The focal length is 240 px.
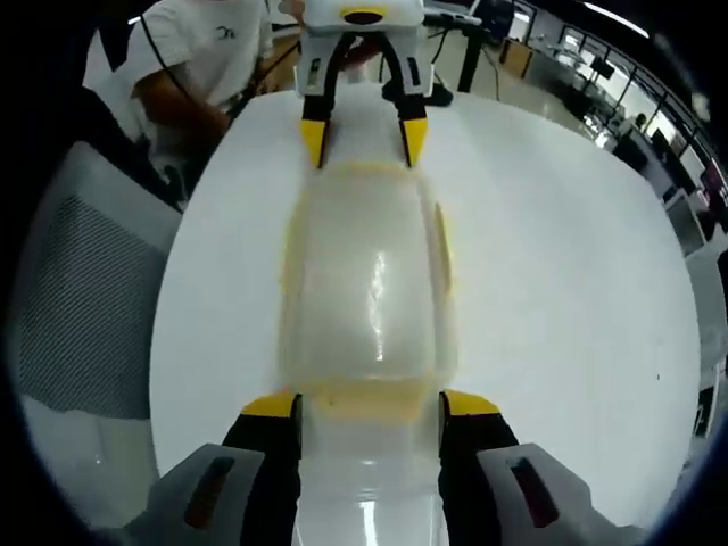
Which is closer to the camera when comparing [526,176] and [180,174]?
[526,176]

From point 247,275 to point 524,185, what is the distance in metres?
0.283

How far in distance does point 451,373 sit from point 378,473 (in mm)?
81

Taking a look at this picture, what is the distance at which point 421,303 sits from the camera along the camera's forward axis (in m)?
0.158

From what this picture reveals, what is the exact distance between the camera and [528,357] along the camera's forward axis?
0.466 ft

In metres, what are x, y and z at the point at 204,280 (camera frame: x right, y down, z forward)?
(-0.132, 0.000, 0.164)

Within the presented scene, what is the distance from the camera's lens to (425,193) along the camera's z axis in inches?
7.67

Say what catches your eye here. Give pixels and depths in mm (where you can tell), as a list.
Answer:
- container (370, 296): 159 mm
- end latch (370, 397): 135 mm
- white shirt (205, 57)
- chair (80, 296)

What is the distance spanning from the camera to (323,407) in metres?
0.132

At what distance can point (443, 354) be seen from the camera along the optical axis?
145 millimetres

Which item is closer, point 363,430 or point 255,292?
point 363,430

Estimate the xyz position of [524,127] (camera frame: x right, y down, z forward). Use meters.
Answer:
(0.254, -0.245, 0.269)

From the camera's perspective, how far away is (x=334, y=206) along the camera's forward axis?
0.617ft

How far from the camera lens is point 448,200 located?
0.633 ft

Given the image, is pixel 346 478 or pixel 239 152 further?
pixel 239 152

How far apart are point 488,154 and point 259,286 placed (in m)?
0.271

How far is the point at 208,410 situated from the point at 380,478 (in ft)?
0.412

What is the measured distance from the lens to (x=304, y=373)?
14.0cm
